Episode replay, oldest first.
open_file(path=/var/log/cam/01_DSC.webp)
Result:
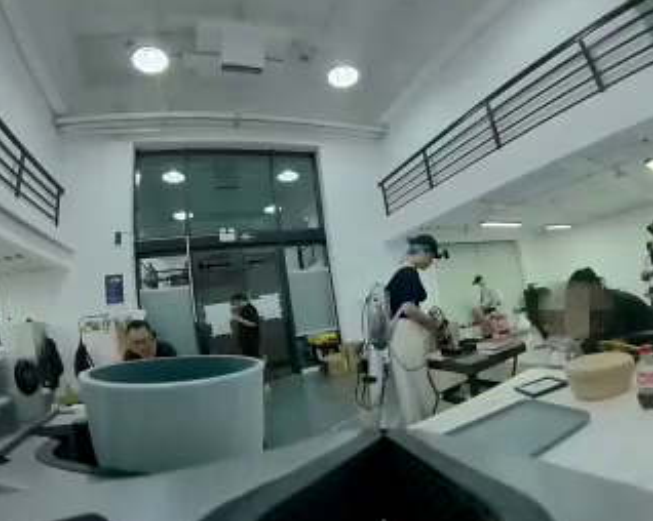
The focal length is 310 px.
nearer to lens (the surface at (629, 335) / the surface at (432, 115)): the surface at (629, 335)
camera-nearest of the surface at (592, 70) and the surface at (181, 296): the surface at (592, 70)
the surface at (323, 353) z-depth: 5.68 m
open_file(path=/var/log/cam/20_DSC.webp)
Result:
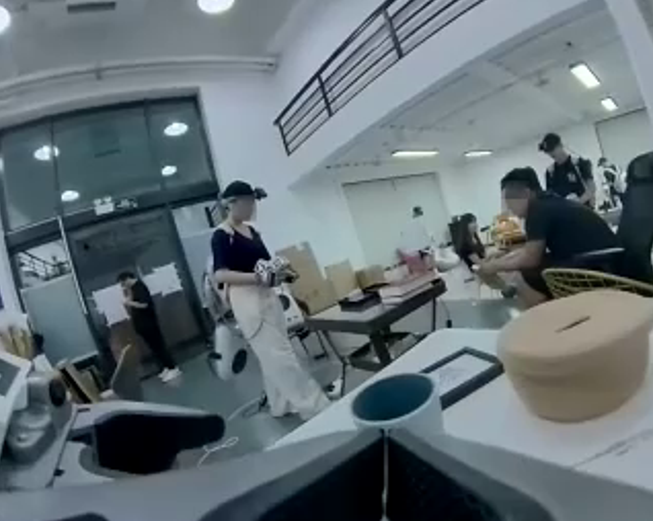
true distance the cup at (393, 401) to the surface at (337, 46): 4.99 m
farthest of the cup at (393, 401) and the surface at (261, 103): the surface at (261, 103)
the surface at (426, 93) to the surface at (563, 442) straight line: 3.53 m
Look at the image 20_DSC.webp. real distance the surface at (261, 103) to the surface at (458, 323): 5.29 m
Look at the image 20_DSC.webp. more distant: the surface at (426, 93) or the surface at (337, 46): the surface at (337, 46)
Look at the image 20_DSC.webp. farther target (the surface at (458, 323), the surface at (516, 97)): the surface at (516, 97)
